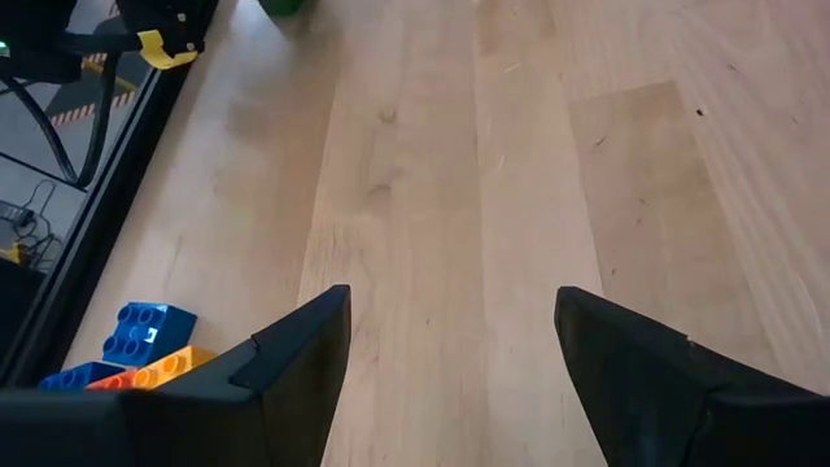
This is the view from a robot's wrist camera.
Prompt: how far forward along the tool axis is the orange block located at (x=186, y=358) relative to the finger tips
Response: 6.4 cm.

Prompt: In this wrist-cam shot, is the orange block located at (x=186, y=358) on the left or the right side of the fingers?
Response: Left.

Prompt: The orange block located at (x=186, y=358) relative to the end effector axis, up/down, as seen from the wrist camera?
Response: 6.2 cm down.

